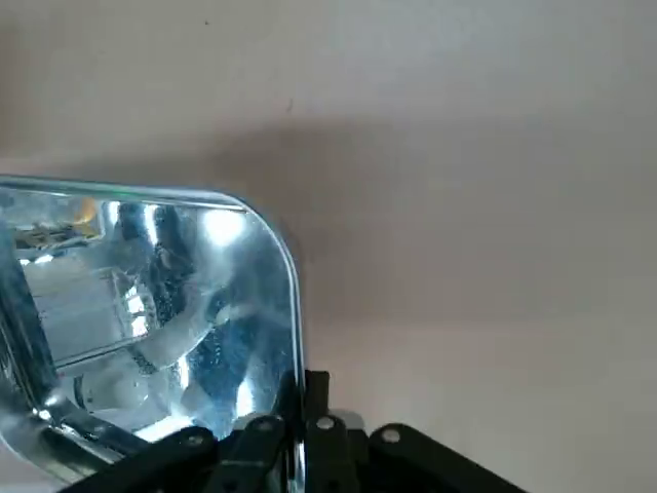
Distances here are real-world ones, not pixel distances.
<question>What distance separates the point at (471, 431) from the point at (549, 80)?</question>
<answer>around 42.5 centimetres</answer>
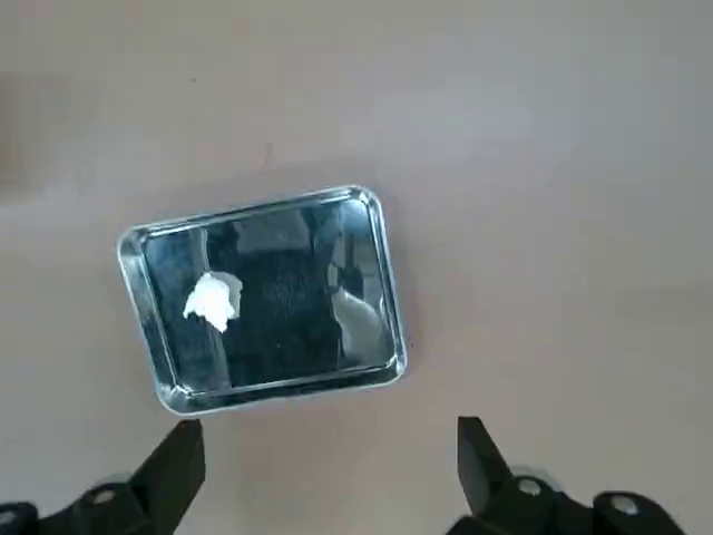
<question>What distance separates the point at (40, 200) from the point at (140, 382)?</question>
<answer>around 21.6 centimetres</answer>
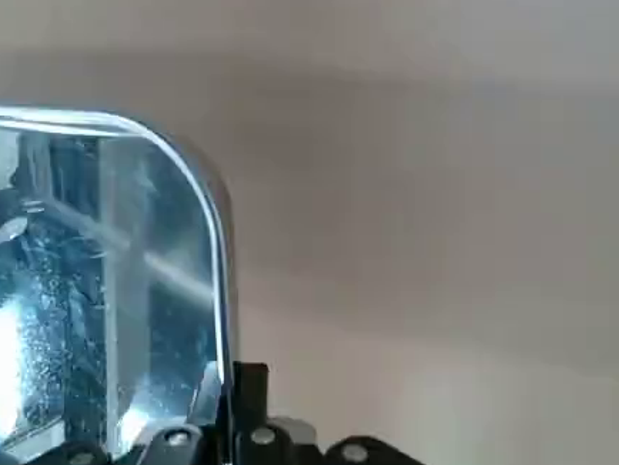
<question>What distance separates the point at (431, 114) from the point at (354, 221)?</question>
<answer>around 10.8 centimetres</answer>
